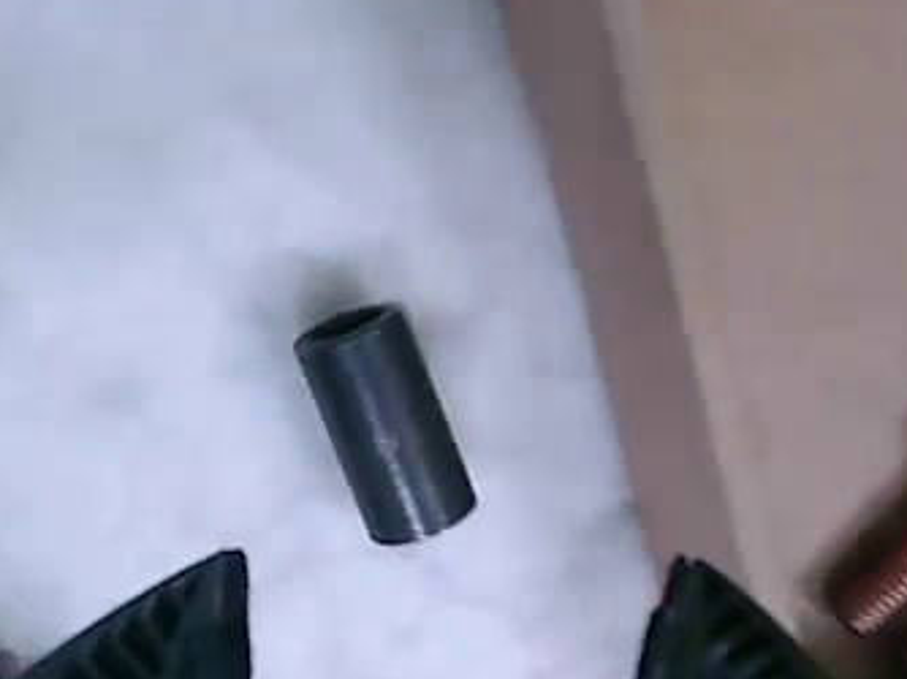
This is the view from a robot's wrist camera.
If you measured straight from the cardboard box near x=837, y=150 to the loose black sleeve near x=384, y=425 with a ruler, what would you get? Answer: around 8.8cm
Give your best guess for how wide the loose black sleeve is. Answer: around 1.7cm
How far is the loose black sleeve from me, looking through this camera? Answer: around 17.8cm
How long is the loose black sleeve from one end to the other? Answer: around 3.6cm
